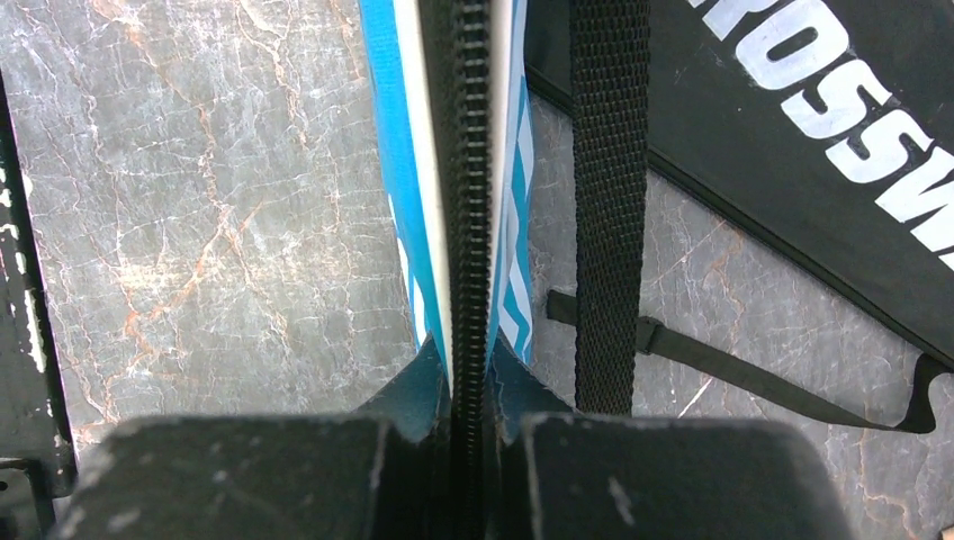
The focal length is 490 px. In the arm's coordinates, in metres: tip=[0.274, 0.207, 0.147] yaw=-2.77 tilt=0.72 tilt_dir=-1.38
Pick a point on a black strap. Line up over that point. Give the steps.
Black strap: pixel (660, 342)
Spot straight below the gripper: (434, 258)
Error right in the picture ≈ 0.145 m
Error up in the picture ≈ -0.059 m
Picture right, in the arm's axes = (cos(yaw), sin(yaw)) = (cos(-2.77), sin(-2.77)) = (-0.932, -0.363)
Picture up, in the arm's axes = (-sin(yaw), cos(yaw)) = (0.363, -0.932)
Move = error right × picture right + error up × picture up = 0.145 × (-0.932, -0.363) + (-0.059) × (0.363, -0.932) = (-0.157, 0.002) m
New position = tip + move = (0.274, 0.207) + (-0.157, 0.002) = (0.117, 0.209) m
Length of the move = √((-0.157)² + 0.002²) = 0.157 m
Already lined up (within 0.02 m)? 0.157 ≥ 0.02, so no
